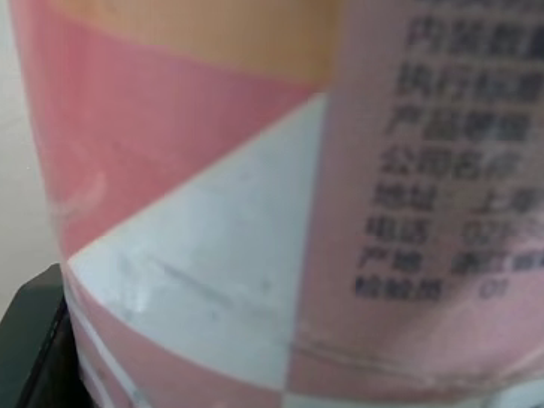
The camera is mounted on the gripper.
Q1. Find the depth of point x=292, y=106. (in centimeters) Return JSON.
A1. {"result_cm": 4.5}

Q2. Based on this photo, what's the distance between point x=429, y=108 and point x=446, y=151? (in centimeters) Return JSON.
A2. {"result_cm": 0.4}

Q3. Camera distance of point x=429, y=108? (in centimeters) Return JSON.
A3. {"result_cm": 4.5}

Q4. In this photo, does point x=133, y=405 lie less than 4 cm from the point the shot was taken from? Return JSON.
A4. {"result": false}

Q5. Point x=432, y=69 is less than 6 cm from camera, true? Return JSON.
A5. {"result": true}

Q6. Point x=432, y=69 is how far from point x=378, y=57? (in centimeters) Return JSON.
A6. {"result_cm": 0.4}

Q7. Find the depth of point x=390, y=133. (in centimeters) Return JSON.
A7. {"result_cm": 4.5}

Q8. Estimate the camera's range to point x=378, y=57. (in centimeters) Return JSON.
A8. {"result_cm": 4.3}

